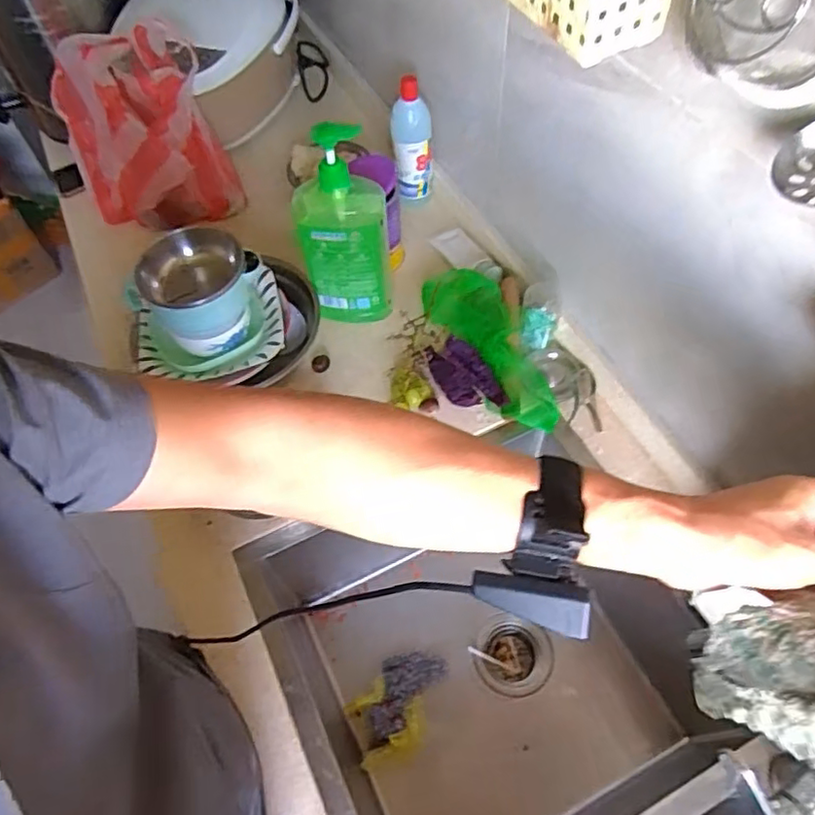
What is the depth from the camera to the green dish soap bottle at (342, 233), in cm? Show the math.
Opposite edges: (332, 121), (347, 322)
True size parallel to the image plane ≈ 25.9 cm
Size in the image = √((347 − 332)² + (322 − 121)²) = 202 px
Focal length ≈ 610 px
Depth = focal length × true size ÷ size in the image = 610 × 25.9 ÷ 202 = 78.2 cm
